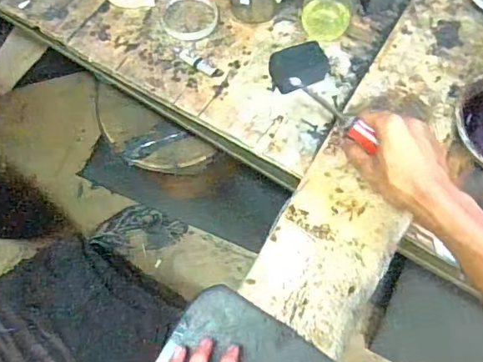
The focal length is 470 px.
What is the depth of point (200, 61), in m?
0.643
